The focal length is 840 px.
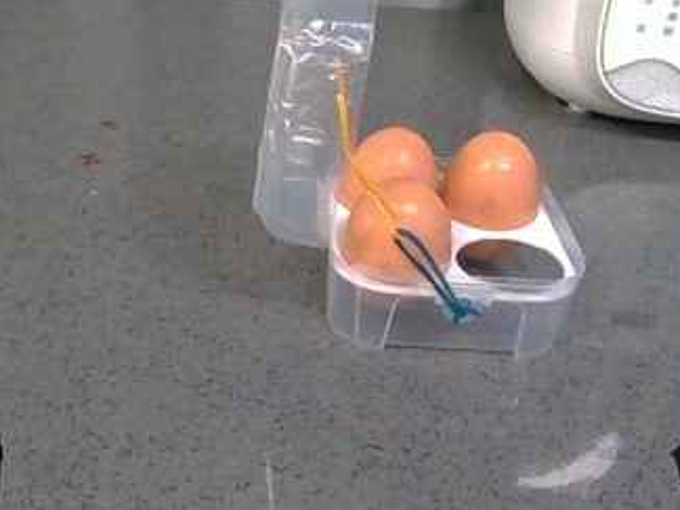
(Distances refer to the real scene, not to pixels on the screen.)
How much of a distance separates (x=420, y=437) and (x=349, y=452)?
2.7 centimetres

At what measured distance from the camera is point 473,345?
33.4 centimetres

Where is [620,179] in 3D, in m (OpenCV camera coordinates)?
(0.158, -0.043, 0.489)

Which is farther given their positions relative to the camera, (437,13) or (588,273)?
(437,13)

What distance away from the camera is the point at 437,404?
311 millimetres

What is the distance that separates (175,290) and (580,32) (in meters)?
0.31

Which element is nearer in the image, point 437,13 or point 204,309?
point 204,309

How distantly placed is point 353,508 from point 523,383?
0.10 metres

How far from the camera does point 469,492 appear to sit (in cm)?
27.7

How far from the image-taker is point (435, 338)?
332 mm

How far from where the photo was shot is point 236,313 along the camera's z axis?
1.131ft

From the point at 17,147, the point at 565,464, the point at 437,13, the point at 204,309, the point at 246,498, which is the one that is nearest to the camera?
the point at 246,498

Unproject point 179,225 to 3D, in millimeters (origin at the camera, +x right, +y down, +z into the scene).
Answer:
(-78, -14, 399)

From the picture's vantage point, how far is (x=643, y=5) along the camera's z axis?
49.1 centimetres

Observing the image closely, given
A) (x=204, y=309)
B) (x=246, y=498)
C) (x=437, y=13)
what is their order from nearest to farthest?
(x=246, y=498)
(x=204, y=309)
(x=437, y=13)

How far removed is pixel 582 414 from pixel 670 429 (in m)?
0.03

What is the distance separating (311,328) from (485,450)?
0.285 ft

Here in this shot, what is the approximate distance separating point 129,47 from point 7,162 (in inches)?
8.12

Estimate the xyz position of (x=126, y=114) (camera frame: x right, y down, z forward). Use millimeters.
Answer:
(-131, -86, 506)

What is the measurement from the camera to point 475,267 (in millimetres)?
339

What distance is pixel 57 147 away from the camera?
1.506 feet

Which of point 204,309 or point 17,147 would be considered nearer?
point 204,309

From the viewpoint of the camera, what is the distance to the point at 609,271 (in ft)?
1.33
